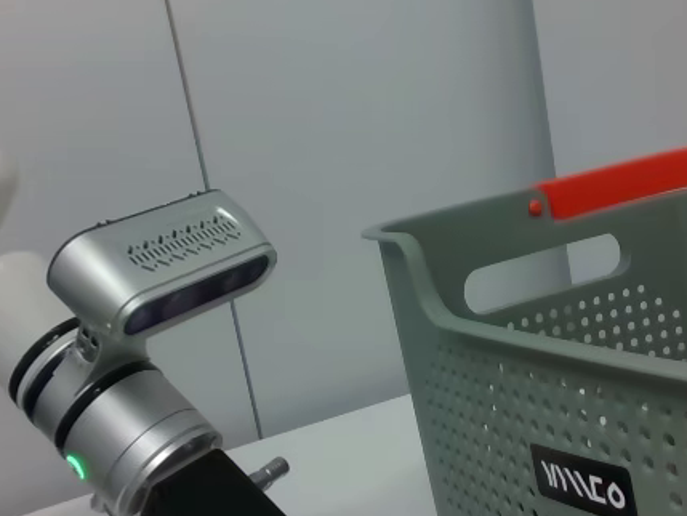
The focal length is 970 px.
Q: The point at (321, 217) — depth? Reply in plain English.
A: The point at (321, 217) has a depth from the camera of 89.3 centimeters.
Q: Distance from camera: which is greater, the point at (586, 255) or the point at (66, 61)? Reply in plain English.
A: Between the point at (586, 255) and the point at (66, 61), the one lying at greater depth is the point at (586, 255).
Q: the camera and the point at (383, 369) more than 210 centimeters apart? (yes/no)
A: No
Q: Distance of the point at (599, 24) from the lens? Reply in plain English.
A: The point at (599, 24) has a depth from the camera of 82.5 centimeters.
Q: Is the point at (561, 263) more distant from the camera than 150 centimeters? (yes/no)
A: No
Q: Using depth, how far is the point at (599, 24) from the point at (257, 56)? Reply in plain English.
A: The point at (599, 24) and the point at (257, 56) sit about 29.3 centimeters from each other.
